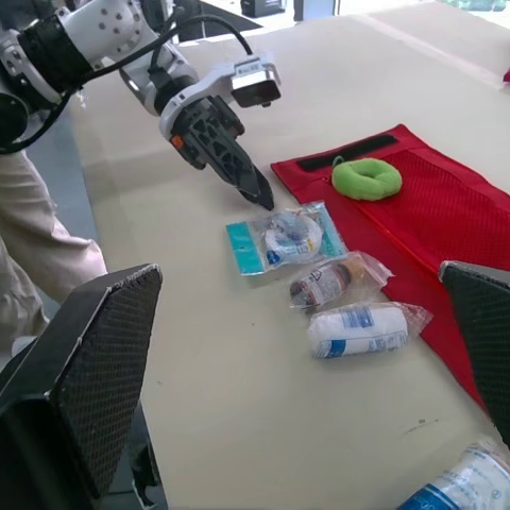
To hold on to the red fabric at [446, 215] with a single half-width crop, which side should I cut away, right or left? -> left
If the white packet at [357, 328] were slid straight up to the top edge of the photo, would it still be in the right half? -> yes
